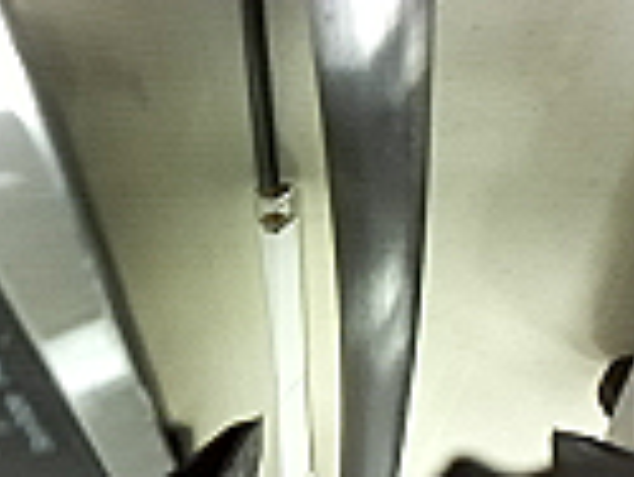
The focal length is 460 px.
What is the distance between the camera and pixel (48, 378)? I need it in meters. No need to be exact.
It's roughly 0.18m from the lens.
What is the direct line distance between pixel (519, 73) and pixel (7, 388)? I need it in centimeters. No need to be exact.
I get 66cm.
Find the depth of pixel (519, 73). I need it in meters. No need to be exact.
Estimated at 0.63m.
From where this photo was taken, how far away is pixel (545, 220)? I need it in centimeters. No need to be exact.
I'd say 71cm.
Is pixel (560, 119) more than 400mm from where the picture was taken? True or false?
True.
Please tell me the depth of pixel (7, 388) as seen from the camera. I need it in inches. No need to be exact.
Close to 7in.
